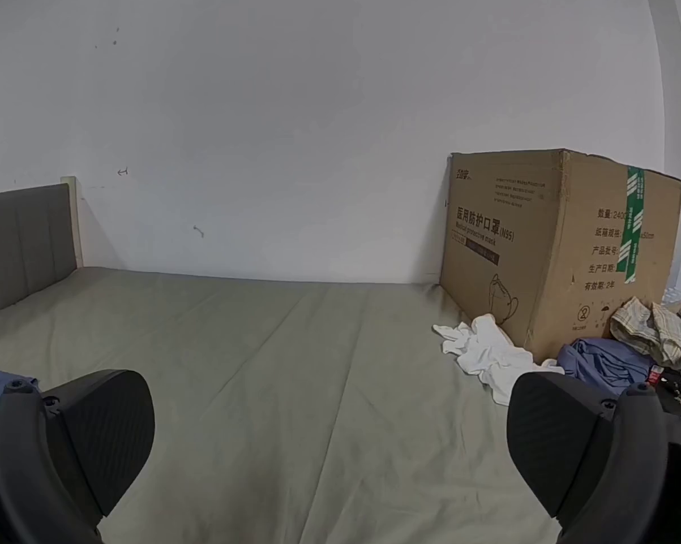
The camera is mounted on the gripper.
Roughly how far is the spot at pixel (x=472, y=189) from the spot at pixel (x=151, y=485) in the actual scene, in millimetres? 1066 millimetres
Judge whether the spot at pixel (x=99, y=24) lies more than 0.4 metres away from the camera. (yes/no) yes
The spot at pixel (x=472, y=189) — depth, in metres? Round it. 0.95 metres
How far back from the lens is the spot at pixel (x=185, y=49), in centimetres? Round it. 90 centimetres
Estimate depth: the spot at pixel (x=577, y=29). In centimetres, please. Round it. 91 centimetres
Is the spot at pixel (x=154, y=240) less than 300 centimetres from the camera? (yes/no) yes
